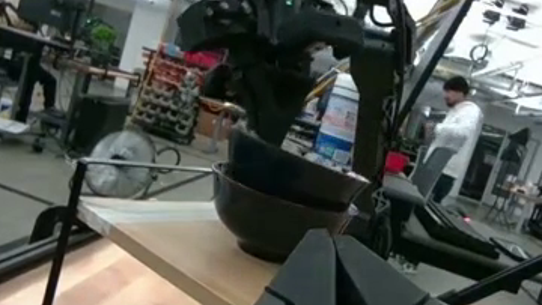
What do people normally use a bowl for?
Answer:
A bowl is normally used for holding or serving food.
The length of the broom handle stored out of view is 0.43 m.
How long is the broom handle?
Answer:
The broom handle is 0.43 m long.
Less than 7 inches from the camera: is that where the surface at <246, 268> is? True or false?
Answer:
False.
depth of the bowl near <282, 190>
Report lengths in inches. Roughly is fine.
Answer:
13 inches, roughly.
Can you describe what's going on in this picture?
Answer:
A black robotic mechanism is positioned over dark bowls, one sitting inside the other, on a light wooden surface. Behind it is an indoor workspace with a fan on the floor, a rack of items and other equipment. A person in a light top stands off to the right.
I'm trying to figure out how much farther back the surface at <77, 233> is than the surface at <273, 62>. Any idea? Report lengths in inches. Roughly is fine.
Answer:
I'd say 6 inches.
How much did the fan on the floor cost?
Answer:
I can't tell its price from the photo.
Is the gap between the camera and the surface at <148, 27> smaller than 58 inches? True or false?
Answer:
False.
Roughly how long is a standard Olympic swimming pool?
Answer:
50 metres
